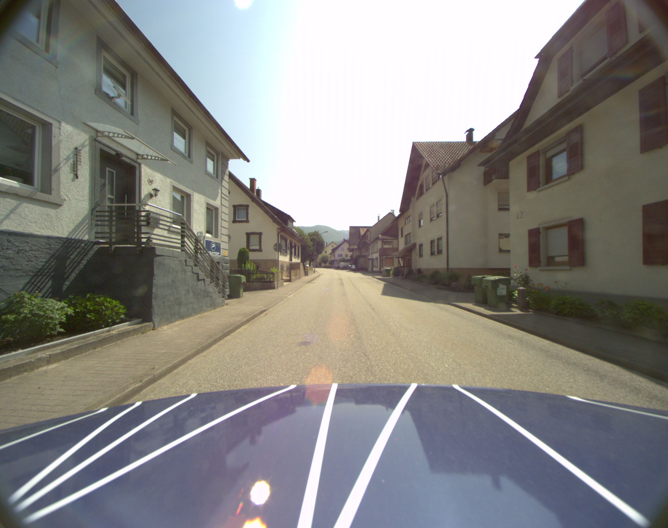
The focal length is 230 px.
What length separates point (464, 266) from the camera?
1607cm

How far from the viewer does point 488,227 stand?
16.0 meters

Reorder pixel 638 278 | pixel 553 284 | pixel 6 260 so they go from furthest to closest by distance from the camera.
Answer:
pixel 553 284
pixel 638 278
pixel 6 260

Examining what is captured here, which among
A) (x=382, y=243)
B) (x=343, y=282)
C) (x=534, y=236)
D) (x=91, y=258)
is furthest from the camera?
(x=382, y=243)

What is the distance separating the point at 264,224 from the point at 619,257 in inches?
772

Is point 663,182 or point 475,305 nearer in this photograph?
point 663,182

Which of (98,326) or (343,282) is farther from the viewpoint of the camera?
(343,282)

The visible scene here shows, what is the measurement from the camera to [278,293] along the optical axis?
535 inches

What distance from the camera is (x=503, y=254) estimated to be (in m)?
15.7

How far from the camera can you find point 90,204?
516 centimetres

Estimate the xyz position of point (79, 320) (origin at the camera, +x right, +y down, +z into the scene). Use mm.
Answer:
(-4557, 951, 4184)

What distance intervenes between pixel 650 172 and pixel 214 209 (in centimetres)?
1373

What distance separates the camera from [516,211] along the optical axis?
10.1 m

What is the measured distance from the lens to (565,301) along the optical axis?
6.60 meters

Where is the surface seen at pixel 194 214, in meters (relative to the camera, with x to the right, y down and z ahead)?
(-5.31, -1.97, 8.83)

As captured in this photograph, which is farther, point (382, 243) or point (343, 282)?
point (382, 243)

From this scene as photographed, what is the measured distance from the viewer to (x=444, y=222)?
16.9 meters

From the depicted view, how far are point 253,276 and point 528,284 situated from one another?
14.5 meters

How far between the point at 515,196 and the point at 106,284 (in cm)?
1415

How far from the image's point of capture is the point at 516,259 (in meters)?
10.1

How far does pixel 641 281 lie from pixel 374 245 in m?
39.4

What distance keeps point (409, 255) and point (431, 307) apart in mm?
15067

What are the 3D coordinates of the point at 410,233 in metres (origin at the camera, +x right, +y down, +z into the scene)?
(7.92, -3.46, 24.70)
